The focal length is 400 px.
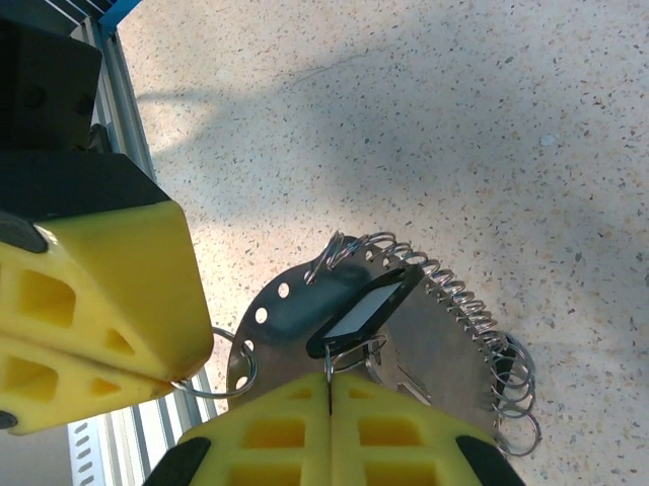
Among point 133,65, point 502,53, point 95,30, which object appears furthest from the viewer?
point 95,30

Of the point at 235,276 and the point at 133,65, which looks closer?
the point at 235,276

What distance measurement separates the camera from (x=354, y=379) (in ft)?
0.28

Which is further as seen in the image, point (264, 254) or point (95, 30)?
point (95, 30)

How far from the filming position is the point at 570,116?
0.23 metres

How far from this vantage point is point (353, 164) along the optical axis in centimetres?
29.0

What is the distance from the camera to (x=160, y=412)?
0.31 m

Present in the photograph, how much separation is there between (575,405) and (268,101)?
0.31 meters

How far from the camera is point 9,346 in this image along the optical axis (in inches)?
3.00

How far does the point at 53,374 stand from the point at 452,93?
0.27 meters

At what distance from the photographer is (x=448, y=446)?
0.199ft

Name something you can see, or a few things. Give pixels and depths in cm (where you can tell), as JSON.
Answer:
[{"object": "table", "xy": [456, 122], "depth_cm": 26.2}, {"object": "keys", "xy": [367, 307], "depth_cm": 11.2}, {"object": "keyring", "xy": [451, 289]}]

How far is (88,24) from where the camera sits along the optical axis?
0.54 m

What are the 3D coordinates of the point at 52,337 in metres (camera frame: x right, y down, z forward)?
(-0.053, 0.017, 0.075)

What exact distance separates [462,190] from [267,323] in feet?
0.58

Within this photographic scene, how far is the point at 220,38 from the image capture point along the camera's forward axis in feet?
1.32

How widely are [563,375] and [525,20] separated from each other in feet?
0.73

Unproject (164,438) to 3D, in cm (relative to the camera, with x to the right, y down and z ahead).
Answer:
(-12.5, 15.0, 30.6)
